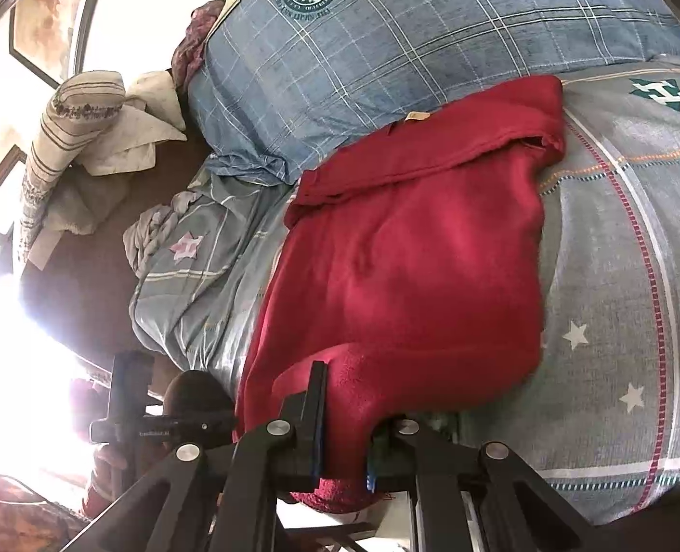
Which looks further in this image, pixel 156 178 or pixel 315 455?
pixel 156 178

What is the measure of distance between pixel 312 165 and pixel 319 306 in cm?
44.6

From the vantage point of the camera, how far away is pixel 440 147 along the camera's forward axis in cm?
27.4

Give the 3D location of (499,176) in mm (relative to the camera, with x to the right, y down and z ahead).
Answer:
(130, -83, 209)

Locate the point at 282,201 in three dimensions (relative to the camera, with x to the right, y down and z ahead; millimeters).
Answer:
(-129, -169, 646)

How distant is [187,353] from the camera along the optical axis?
50.4cm

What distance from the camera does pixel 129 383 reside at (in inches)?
9.15

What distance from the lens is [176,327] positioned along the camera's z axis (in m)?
0.509

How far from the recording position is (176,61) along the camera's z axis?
591 mm

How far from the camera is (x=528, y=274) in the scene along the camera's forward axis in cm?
15.7

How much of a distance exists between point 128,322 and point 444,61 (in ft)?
3.115

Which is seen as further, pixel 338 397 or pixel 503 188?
pixel 503 188

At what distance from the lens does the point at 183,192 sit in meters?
0.733

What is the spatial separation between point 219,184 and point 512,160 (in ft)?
2.141

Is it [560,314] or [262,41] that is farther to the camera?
[262,41]

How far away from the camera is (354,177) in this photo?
35.9cm

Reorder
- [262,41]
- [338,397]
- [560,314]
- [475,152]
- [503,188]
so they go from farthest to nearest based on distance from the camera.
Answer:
1. [262,41]
2. [475,152]
3. [503,188]
4. [560,314]
5. [338,397]

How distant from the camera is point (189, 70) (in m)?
0.594

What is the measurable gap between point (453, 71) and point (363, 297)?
0.397 m

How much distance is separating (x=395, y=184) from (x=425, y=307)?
0.168 meters

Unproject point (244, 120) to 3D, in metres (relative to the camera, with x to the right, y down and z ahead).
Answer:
(-0.229, -0.381, 0.624)

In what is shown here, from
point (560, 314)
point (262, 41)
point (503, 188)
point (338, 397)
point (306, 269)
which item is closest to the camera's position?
point (338, 397)
